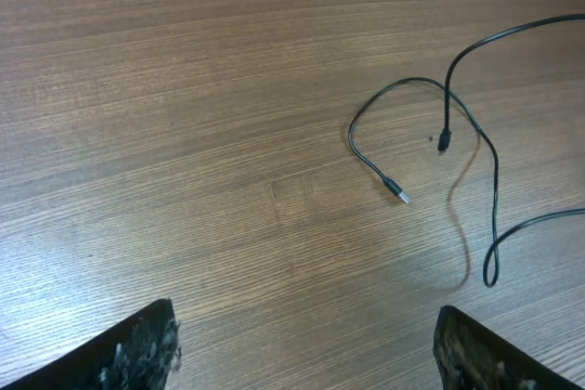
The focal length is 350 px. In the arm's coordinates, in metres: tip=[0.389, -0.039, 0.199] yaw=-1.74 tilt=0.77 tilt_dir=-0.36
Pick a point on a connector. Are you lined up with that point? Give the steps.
Connector: at (390, 183)
Where the gripper would land if lowered vertically: (263, 307)
Error right in the picture: about 0.119 m
Error up in the picture: about 0.119 m
Picture right, in the arm's axes = (cos(yaw), sin(yaw)) = (cos(-1.74), sin(-1.74)) = (-0.168, -0.986)
Picture up, in the arm's axes = (-sin(yaw), cos(yaw)) = (0.986, -0.168)
Move = error right * picture right + error up * picture up = 0.119 * (-0.168, -0.986) + 0.119 * (0.986, -0.168) = (0.097, -0.137) m
Goal = tip + move = (0.389, -0.039) + (0.097, -0.137) = (0.486, -0.176) m
Distance to move = sqrt(0.097^2 + (-0.137)^2) = 0.168 m
Lined up (within 0.02 m)? 0.168 >= 0.02, so no
